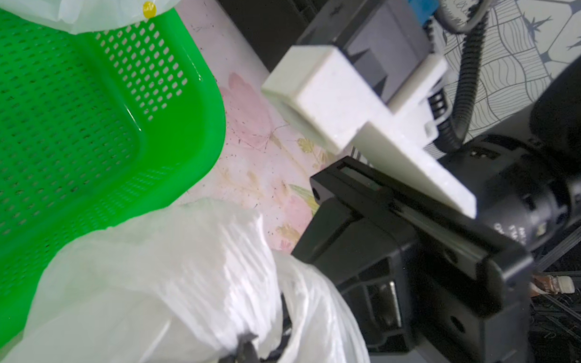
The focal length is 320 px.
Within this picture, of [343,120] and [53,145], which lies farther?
[53,145]

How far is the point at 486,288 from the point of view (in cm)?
12.5

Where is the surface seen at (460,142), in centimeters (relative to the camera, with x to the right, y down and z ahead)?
(8.5, -1.9, 18.1)

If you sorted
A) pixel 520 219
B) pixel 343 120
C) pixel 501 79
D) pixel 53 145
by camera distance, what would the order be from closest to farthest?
pixel 343 120 → pixel 520 219 → pixel 53 145 → pixel 501 79

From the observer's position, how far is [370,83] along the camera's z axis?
0.108 meters

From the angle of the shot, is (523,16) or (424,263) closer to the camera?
(424,263)

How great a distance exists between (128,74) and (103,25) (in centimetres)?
8.4

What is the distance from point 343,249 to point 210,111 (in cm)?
18.1

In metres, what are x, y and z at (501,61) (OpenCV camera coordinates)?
(0.354, -0.194, 0.615)

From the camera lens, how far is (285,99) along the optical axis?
0.104m

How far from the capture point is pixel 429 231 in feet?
0.453

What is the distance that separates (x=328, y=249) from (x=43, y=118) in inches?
10.34

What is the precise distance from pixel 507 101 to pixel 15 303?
0.772 m

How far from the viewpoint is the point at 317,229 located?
159mm

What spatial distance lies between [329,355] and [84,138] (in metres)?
0.273

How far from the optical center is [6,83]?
0.751 feet

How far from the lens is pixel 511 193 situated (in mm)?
158

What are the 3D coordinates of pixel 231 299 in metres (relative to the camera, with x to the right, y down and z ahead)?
(-0.017, 0.032, 0.089)

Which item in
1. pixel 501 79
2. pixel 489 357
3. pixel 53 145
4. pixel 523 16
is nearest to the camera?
pixel 489 357

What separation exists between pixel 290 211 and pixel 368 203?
1.000 feet

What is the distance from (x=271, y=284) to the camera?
100mm

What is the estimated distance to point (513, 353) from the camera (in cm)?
13.8

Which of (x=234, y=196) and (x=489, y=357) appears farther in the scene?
(x=234, y=196)
